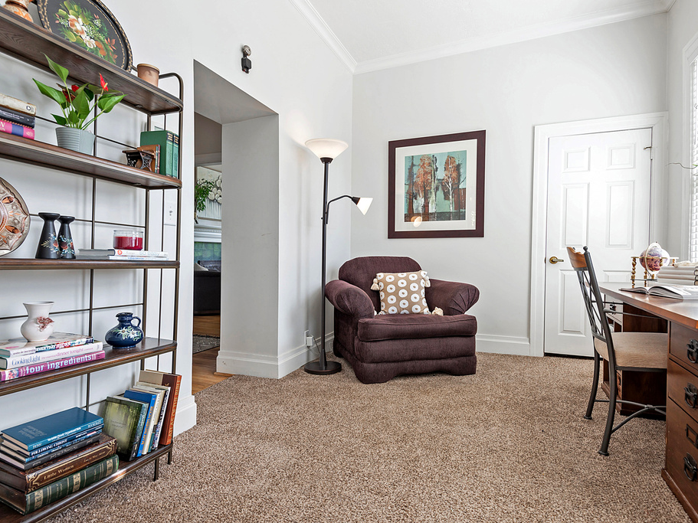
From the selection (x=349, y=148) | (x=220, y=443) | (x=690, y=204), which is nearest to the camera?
(x=220, y=443)

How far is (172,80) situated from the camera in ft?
6.41

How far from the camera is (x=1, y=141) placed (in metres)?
1.07

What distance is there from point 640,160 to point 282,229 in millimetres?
2959

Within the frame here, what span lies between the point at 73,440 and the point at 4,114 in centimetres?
100

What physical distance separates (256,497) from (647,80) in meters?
3.99

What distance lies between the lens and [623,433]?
1890 mm

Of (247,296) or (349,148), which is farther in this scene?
(349,148)

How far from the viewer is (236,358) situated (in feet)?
9.79

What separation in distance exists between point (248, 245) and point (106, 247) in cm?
135

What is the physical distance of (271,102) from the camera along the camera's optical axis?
2792 millimetres

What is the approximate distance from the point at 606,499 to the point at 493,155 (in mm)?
2926

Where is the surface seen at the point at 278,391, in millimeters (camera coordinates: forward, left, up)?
(2548, 448, -833)

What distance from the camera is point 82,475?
128 cm

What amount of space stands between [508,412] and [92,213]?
2216 mm

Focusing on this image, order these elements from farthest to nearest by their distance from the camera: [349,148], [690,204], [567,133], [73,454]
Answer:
[349,148] → [567,133] → [690,204] → [73,454]

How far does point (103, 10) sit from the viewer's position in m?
1.53

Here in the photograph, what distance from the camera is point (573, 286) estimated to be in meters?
3.37

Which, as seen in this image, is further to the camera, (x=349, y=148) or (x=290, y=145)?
(x=349, y=148)

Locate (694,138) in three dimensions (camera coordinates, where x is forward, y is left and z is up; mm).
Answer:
(2703, -2425, 859)

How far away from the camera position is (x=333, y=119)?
3.76 m

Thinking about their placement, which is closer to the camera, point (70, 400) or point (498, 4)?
point (70, 400)

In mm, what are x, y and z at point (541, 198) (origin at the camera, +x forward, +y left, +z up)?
(3447, -1701, 555)
